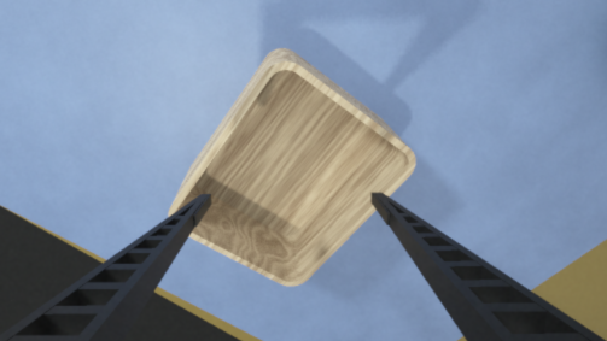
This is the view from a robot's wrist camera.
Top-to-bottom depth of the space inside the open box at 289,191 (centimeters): 5.1
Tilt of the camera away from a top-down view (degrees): 28
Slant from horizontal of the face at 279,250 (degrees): 90
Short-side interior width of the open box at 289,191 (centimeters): 10.0
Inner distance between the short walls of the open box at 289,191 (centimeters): 12.2
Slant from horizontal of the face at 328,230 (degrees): 90
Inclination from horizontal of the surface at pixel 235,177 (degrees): 0
